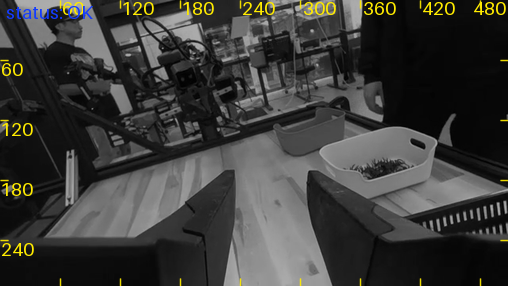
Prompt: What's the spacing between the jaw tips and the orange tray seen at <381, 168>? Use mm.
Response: 376 millimeters

